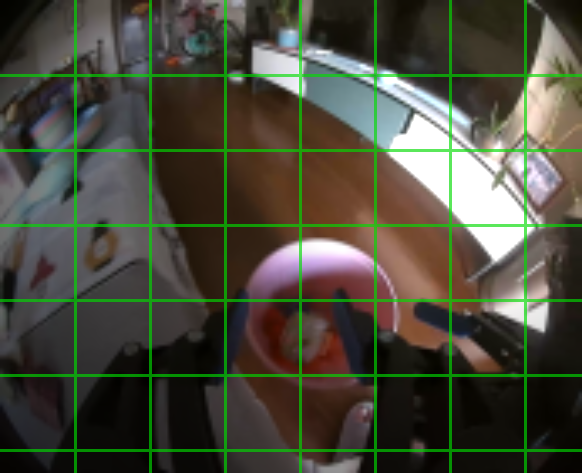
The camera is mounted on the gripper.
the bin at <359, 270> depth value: 39.1 centimetres
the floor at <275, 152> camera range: 97.0 centimetres
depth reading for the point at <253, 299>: 34.8 centimetres
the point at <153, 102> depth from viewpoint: 136.1 centimetres
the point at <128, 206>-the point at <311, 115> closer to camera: the point at <128, 206>
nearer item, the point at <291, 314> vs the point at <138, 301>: the point at <138, 301>
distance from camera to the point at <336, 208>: 80.8 centimetres
